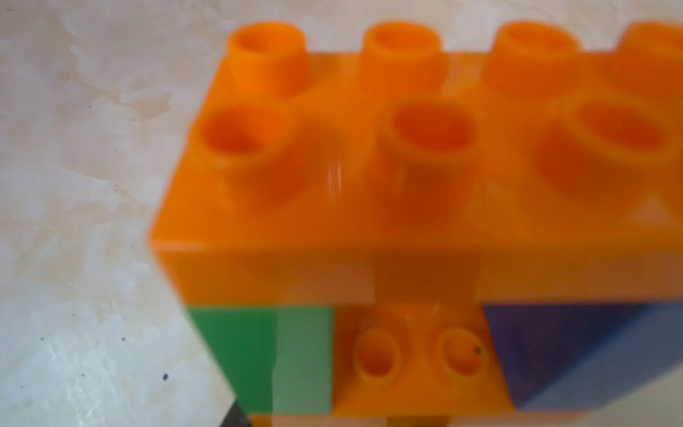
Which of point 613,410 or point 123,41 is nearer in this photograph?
point 613,410

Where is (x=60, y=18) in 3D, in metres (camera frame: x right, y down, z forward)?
(-0.168, -0.109, 0.191)

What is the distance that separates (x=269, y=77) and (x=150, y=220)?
14.1 centimetres

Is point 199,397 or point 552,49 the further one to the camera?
point 199,397

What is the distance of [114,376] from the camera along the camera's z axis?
14.3 cm

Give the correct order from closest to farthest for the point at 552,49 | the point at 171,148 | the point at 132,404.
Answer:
the point at 552,49 < the point at 132,404 < the point at 171,148

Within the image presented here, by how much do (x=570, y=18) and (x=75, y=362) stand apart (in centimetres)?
32.3

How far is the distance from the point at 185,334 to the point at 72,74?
150 mm

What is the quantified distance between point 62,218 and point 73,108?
5.8 centimetres

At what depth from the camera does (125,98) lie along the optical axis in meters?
0.180

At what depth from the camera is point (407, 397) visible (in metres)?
0.068

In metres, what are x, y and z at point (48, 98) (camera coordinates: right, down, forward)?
(-0.159, -0.058, 0.176)

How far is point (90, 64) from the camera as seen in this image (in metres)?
0.184

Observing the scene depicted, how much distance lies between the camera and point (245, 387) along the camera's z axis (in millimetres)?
59

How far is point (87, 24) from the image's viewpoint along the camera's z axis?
0.192 meters

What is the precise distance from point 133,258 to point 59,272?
3.2 centimetres

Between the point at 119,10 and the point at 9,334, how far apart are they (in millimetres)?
172

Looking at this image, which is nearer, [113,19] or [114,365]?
[114,365]

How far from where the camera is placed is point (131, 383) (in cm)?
14.3

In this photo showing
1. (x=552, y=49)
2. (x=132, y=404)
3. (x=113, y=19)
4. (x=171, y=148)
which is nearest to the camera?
(x=552, y=49)

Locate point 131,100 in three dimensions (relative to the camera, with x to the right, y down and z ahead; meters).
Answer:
(-0.115, -0.058, 0.180)

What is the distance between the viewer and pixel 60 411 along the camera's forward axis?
13.8 centimetres

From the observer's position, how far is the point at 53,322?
14.7 centimetres
